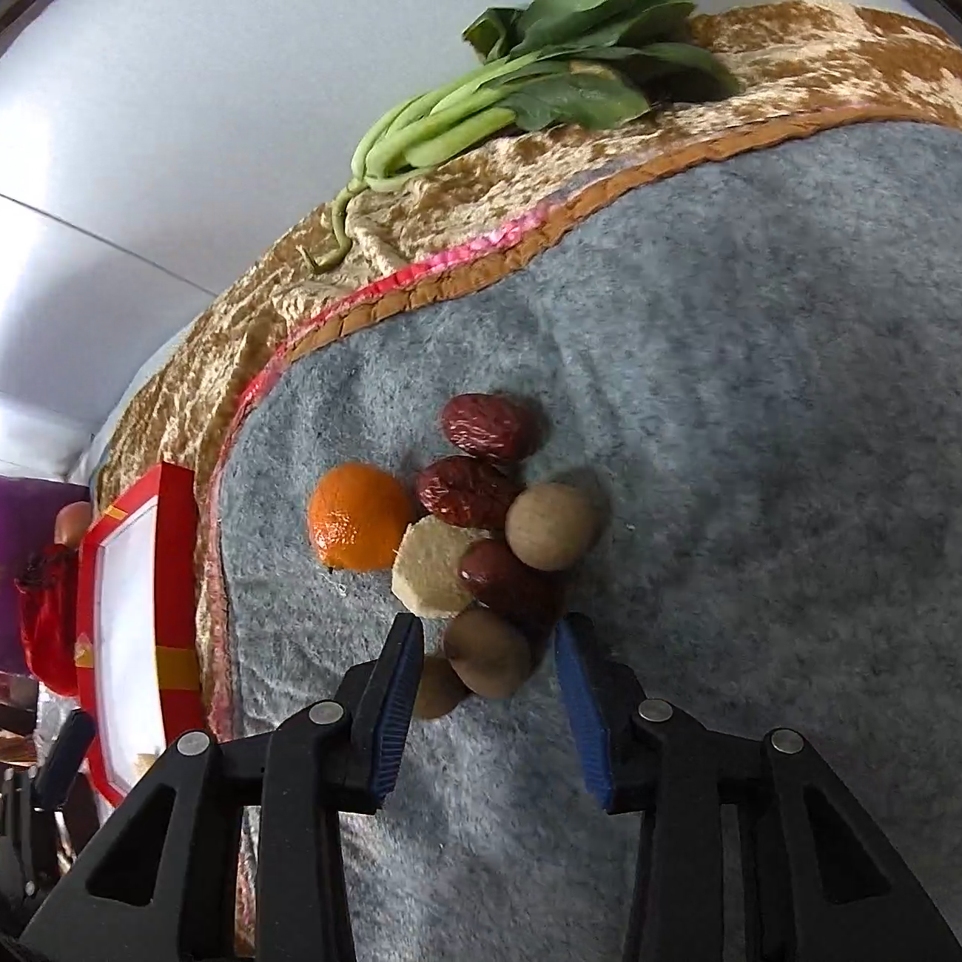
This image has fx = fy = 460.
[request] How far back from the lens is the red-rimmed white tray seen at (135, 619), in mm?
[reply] ~279mm
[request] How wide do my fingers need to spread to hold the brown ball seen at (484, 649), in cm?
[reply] ~2.6cm
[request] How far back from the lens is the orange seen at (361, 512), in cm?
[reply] ~13.5cm
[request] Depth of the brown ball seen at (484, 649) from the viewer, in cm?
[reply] ~11.7cm
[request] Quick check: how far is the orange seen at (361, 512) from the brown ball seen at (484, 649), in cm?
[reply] ~5.5cm
